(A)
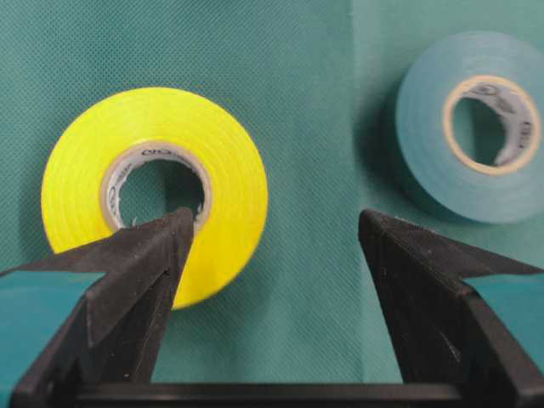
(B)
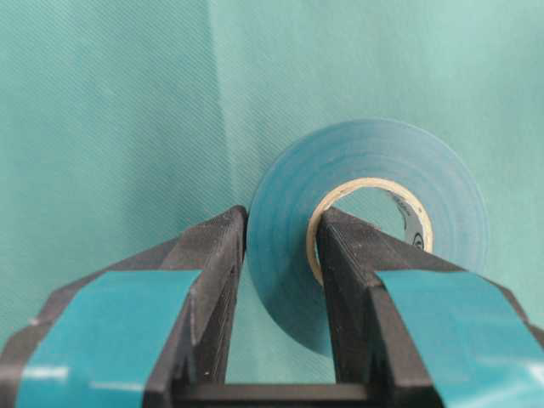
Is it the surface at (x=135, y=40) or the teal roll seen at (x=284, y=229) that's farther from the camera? the surface at (x=135, y=40)
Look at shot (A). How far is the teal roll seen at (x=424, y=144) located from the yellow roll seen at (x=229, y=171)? approximately 69 mm
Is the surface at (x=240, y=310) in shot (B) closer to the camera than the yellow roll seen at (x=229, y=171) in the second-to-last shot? no
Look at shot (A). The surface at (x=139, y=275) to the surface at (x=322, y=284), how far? approximately 92 mm
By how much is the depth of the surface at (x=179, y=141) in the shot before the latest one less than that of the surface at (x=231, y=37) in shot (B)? 43 mm
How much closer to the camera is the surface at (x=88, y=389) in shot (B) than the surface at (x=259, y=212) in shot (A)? 107 mm
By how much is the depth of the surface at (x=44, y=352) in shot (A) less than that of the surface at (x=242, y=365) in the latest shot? 121 mm
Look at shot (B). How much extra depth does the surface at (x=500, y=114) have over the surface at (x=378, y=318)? approximately 144 mm
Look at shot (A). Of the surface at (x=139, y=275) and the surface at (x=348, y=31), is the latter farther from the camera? yes
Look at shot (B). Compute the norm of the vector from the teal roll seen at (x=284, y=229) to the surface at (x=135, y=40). approximately 118 mm
